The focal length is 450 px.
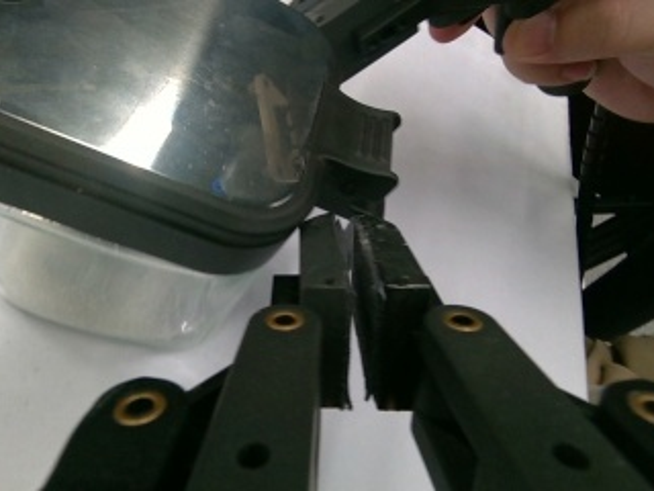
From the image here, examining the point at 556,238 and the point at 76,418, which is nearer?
the point at 76,418

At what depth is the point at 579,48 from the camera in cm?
14.6

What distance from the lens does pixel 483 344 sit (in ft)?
0.21

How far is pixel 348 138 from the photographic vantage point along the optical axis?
4.12 inches

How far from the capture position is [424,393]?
7.5cm

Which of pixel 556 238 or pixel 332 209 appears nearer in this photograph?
pixel 332 209

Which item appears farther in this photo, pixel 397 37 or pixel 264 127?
pixel 397 37

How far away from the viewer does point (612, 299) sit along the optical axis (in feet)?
1.36

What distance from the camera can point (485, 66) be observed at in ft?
1.11

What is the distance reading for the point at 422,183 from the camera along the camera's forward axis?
0.805 feet

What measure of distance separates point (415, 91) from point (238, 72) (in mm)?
210

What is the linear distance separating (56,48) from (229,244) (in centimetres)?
5.0

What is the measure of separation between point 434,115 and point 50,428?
254mm

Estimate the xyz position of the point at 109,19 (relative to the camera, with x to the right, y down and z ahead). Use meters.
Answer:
(-0.046, -0.047, 0.090)

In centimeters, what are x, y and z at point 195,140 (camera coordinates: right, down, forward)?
(-2.6, -2.0, 8.5)

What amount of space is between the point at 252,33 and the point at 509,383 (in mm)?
94

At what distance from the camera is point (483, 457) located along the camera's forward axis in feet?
0.17
